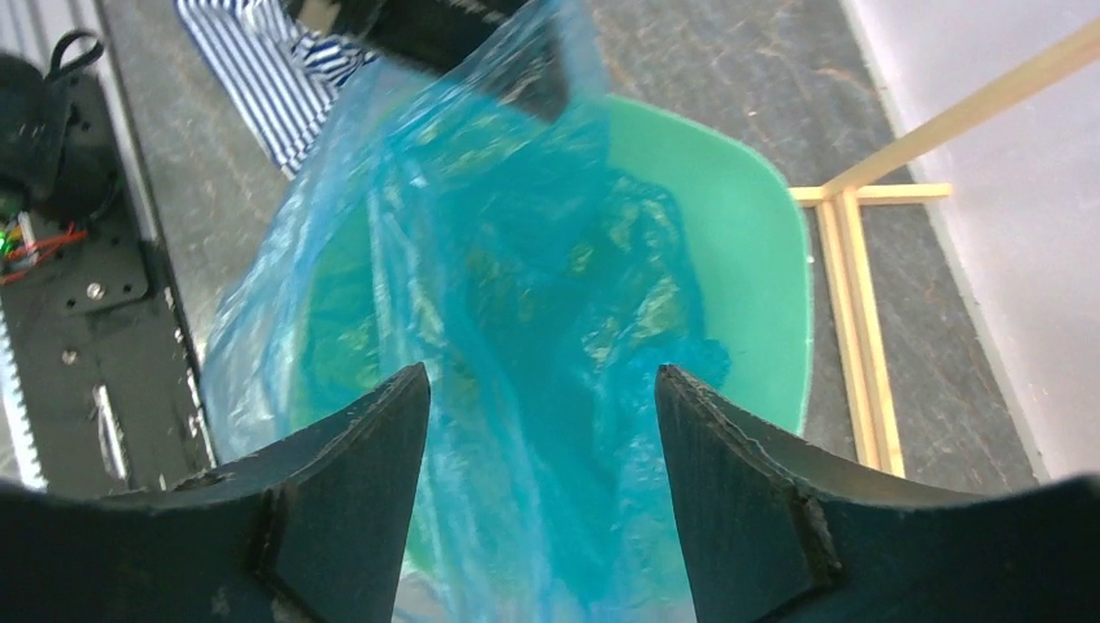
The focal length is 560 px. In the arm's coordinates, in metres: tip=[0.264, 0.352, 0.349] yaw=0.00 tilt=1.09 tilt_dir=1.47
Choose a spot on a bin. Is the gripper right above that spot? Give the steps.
Bin: at (759, 260)
Going straight down, the gripper lands at: (477, 408)
Offset right in the image ≈ 0.131 m
Offset up in the image ≈ 0.069 m
Image right, in the arm's axes = (cos(yaw), sin(yaw)) = (cos(0.00), sin(0.00)) = (1.000, 0.000)
Image up, in the arm's axes = (-sin(yaw), cos(yaw)) = (0.000, 1.000)
Move = offset right · image right + offset up · image up = 0.131 · (1.000, 0.000) + 0.069 · (0.000, 1.000) = (0.131, 0.069) m
Target = tip + move = (0.264, 0.352) + (0.131, 0.069) = (0.395, 0.421) m
Length of the move = √(0.131² + 0.069²) = 0.148 m
Lined up (within 0.02 m)? 0.148 ≥ 0.02, so no
